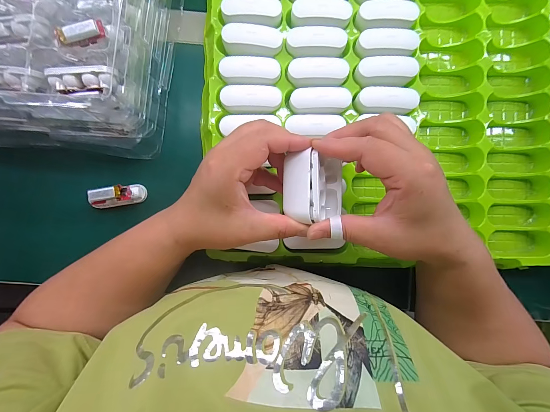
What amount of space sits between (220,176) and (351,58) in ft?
0.718

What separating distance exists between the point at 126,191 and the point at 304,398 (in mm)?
266

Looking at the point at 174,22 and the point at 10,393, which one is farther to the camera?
the point at 174,22

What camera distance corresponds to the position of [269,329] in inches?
8.21

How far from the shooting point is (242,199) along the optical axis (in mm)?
220

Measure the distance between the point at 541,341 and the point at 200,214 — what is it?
34.5 cm

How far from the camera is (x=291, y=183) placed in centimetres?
23.4

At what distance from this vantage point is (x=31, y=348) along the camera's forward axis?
21.0cm

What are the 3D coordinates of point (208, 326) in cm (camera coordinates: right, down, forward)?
(-4.8, 8.8, 19.9)

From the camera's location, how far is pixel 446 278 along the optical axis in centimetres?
23.1

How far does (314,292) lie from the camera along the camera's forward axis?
0.232m

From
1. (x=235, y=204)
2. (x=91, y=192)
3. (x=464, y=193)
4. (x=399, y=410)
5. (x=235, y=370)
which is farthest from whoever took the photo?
(x=464, y=193)

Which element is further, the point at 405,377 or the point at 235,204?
the point at 235,204

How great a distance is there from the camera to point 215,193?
20.9cm

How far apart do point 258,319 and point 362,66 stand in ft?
0.901

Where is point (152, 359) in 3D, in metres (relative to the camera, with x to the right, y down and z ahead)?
(-0.077, 0.096, 0.172)

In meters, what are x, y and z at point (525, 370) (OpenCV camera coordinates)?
(0.214, 0.141, 0.233)

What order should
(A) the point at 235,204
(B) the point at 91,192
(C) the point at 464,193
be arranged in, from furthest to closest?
(C) the point at 464,193 > (B) the point at 91,192 > (A) the point at 235,204

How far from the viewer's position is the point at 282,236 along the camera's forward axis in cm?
23.3

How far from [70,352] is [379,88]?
37.4 cm

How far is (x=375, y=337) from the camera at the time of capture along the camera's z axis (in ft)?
0.641

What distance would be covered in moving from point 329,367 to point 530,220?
1.034 ft

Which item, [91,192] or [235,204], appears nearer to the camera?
[235,204]
